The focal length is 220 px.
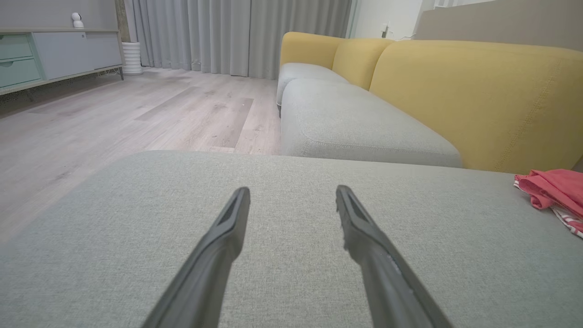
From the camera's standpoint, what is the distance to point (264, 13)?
3.19m

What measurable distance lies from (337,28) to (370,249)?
4.02 meters

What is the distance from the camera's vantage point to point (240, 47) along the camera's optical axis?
11.125ft

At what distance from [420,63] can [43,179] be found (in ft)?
5.75

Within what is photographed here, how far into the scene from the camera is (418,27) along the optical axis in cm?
160.0

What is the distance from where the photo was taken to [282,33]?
3.33 m

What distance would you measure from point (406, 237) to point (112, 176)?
1.444ft

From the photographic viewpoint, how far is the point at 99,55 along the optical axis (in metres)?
2.06

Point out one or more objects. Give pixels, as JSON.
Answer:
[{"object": "garment", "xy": [551, 192]}]

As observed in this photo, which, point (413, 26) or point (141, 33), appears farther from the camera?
point (141, 33)

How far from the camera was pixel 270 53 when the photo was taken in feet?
11.39

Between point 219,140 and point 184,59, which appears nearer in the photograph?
point 219,140

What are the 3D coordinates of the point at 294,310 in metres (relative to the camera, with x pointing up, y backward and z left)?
(-0.118, -0.190, -0.003)

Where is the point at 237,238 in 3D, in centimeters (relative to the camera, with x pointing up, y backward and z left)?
(-2.4, -8.1, 2.0)

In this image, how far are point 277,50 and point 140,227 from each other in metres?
3.77

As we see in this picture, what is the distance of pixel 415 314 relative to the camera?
0.05m

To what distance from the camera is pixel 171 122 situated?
1530mm

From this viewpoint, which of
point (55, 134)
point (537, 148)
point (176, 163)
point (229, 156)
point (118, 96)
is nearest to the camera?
point (176, 163)
